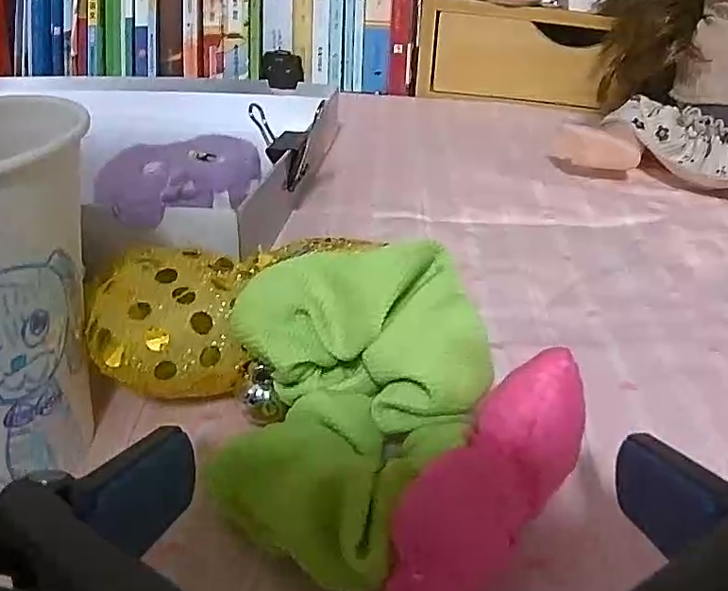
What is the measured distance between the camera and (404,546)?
0.117 m

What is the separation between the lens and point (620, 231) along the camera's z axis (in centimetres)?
33.8

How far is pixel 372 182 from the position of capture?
0.382 meters

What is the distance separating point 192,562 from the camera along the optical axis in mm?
156

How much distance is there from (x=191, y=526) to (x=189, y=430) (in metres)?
0.035

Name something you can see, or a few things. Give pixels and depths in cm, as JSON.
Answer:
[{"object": "gold sequin pouch", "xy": [164, 326], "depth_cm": 17.6}, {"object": "purple plush", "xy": [178, 179], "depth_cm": 27.7}, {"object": "bright green scrunchie", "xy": [362, 363], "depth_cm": 16.2}]

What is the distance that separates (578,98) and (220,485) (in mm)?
508

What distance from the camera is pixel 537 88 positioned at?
56.5 cm

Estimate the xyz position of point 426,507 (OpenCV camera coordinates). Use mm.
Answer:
(10, 36, 116)

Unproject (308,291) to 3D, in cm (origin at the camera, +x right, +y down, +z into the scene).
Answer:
(-1.3, -0.1, 16.7)

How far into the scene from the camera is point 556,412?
0.131 meters

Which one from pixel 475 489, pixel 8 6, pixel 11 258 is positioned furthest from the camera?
pixel 8 6

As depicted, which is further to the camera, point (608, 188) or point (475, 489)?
point (608, 188)

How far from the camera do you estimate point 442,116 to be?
1.699 feet

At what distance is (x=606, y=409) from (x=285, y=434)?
0.113 m

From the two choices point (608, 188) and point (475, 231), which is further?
point (608, 188)

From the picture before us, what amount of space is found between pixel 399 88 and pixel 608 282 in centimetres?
34.5

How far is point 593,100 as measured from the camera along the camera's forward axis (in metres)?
0.565
